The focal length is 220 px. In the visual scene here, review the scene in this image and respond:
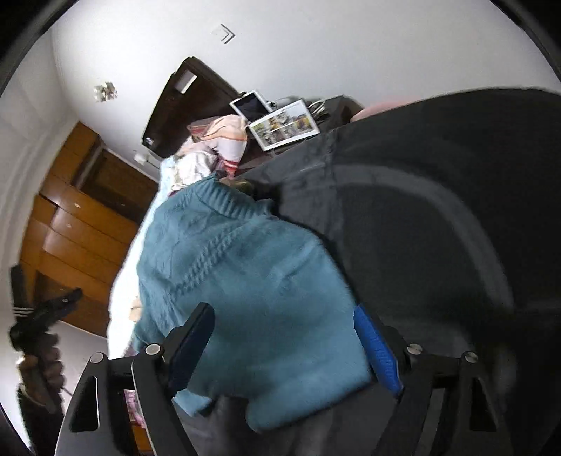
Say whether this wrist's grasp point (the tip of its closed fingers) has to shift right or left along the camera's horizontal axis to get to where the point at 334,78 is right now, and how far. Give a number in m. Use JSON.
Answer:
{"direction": "right", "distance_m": 0.220}

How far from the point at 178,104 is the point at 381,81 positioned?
46.85 inches

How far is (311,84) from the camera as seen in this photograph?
72.9cm

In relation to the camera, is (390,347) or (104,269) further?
(104,269)

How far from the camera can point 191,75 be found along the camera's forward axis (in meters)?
0.807

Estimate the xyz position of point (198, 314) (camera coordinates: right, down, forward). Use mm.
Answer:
(-41, 36, 101)

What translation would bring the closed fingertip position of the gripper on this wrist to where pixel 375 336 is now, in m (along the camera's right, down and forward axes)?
(0.040, 0.003, -0.050)

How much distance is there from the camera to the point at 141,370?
0.051 m

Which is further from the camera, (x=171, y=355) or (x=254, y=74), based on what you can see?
(x=254, y=74)

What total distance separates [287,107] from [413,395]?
0.759m

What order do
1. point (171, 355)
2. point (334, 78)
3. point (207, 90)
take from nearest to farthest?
point (171, 355), point (334, 78), point (207, 90)

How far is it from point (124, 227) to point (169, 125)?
2.219 metres

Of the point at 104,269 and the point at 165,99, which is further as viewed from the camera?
the point at 104,269

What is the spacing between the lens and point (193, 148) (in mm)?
1219

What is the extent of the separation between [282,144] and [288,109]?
15.8cm

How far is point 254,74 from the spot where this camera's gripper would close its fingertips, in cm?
104.2

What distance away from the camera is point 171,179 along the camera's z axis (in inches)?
52.69

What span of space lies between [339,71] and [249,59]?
15.75 inches

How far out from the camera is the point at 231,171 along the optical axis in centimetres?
100.5

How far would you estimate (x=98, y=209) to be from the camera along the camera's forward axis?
246.5cm

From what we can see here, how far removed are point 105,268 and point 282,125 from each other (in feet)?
11.180

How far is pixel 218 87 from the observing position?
854mm

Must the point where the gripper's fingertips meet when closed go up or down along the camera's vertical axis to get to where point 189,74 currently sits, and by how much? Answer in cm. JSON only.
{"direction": "up", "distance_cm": 92.4}

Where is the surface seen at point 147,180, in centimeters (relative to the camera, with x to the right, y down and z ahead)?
(-244.3, -117.4, 337.2)

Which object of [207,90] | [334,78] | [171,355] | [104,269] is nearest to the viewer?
[171,355]

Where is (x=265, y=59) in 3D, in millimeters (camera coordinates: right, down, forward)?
(-56, -779, 667)

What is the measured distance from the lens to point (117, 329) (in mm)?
1089
